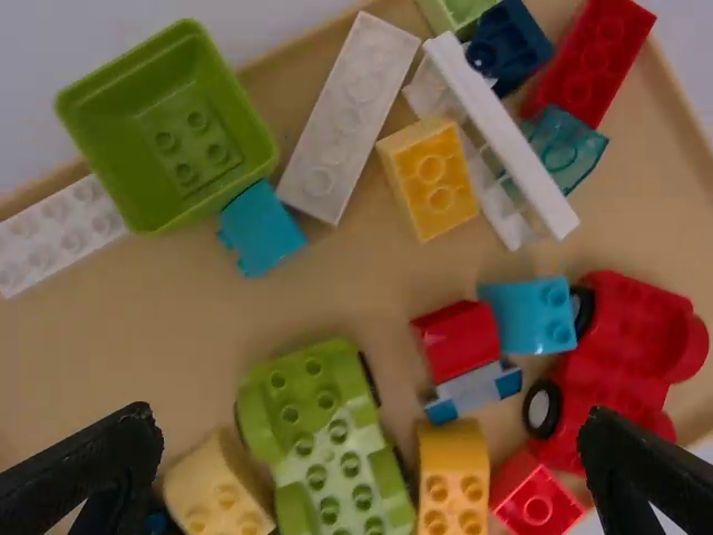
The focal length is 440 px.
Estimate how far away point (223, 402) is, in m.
0.21
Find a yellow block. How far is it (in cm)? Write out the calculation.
Pixel: (421, 156)
Edges: (412, 125), (451, 227)
Apparent size = √((451 - 412)² + (227 - 125)²) = 109 px
Real size ≈ 5.0 cm
Distance = focal length × real size / apparent size = 440 × 5.0 / 109 = 20.2 cm
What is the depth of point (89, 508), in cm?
8.1
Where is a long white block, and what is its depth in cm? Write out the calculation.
Pixel: (466, 83)
Edges: (436, 38), (569, 232)
Apparent size = √((569 - 436)² + (232 - 38)²) = 235 px
Real size ≈ 9.6 cm
Distance = focal length × real size / apparent size = 440 × 9.6 / 235 = 18.0 cm
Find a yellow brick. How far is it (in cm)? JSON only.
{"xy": [214, 495], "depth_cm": 19.2}
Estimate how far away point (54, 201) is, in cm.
19.8
